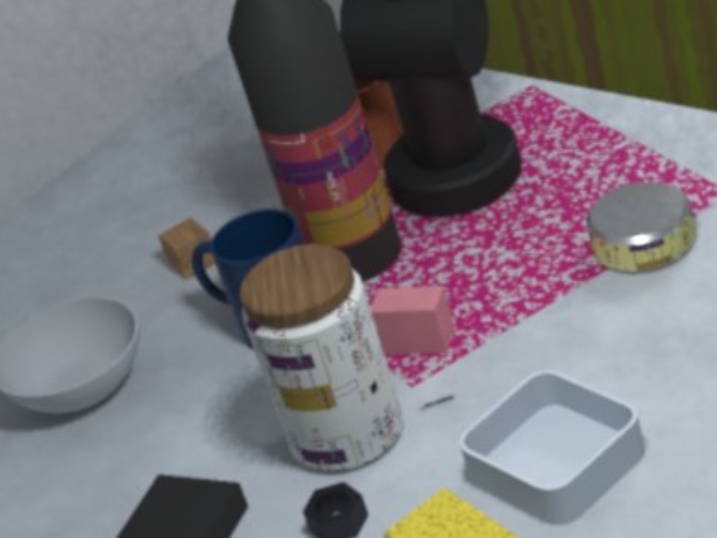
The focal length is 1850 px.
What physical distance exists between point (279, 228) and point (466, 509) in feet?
1.167

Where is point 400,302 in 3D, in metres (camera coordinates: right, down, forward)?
(0.033, 0.026, 1.455)

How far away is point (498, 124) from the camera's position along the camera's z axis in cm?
165.1

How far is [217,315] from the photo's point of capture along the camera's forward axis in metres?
1.585

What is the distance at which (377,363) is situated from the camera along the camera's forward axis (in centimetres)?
135.2

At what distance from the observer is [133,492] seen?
4.664 ft

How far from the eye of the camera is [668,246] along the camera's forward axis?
1466 mm

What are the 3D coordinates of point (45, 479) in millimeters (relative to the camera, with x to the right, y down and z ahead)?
(-246, 165, 1463)

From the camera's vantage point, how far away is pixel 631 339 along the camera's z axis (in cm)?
141.7

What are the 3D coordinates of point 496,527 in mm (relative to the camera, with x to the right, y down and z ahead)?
(92, 173, 1245)

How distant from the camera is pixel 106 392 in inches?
59.11

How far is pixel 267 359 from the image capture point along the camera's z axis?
1.329 m

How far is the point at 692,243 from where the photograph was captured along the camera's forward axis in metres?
1.486
